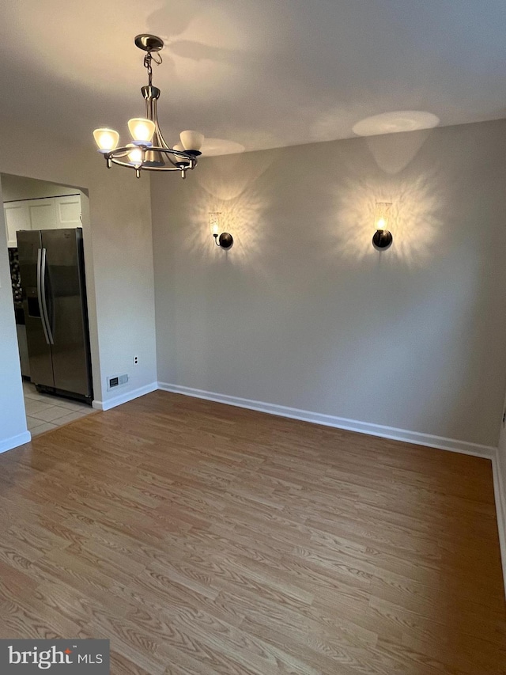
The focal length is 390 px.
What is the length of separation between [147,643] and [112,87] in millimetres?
2829

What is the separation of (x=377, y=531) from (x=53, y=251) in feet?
12.5

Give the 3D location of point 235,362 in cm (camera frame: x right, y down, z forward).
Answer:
(-19, 27, 417)

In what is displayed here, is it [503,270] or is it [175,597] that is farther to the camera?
[503,270]

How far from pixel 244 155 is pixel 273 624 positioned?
142 inches

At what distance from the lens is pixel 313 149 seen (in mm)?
3418

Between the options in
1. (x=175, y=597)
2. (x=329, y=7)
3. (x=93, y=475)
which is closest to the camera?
(x=329, y=7)

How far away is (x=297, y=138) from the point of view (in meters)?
3.28

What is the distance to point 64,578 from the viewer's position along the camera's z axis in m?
1.92

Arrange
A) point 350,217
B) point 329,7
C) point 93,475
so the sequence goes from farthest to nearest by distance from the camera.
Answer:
point 350,217 > point 93,475 > point 329,7

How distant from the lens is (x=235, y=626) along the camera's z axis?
169cm

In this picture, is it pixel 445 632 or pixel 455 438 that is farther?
pixel 455 438

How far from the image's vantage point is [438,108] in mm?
2570

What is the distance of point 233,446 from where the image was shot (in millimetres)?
3320

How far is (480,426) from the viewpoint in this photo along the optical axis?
3125 mm

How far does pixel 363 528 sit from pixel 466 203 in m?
2.40

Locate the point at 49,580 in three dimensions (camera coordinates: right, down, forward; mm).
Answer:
(-987, 1177, 1909)

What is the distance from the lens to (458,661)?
1560mm

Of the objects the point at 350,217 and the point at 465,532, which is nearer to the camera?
the point at 465,532

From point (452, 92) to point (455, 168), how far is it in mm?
715

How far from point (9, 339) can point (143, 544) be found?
6.60ft

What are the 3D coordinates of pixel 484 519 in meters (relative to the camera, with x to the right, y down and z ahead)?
(1.41, 1.11, 2.40)

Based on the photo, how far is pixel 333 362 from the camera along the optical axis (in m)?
3.64
